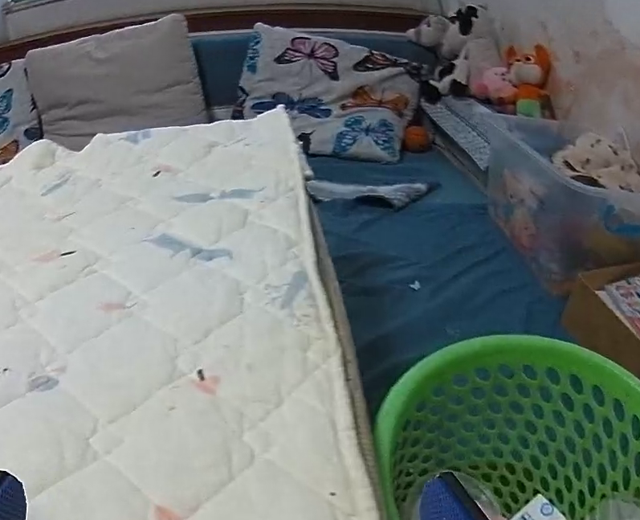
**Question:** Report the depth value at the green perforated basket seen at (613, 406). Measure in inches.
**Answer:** 14.1 in

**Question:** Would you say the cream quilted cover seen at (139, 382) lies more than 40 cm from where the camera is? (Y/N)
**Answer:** N

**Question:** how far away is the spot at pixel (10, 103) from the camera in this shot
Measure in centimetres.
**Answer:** 147.1 cm

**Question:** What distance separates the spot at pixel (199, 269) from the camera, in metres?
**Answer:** 0.388 m

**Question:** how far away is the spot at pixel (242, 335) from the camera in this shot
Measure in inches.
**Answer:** 12.6 in

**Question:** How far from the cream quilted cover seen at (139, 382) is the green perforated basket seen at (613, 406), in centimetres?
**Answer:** 37.6 cm

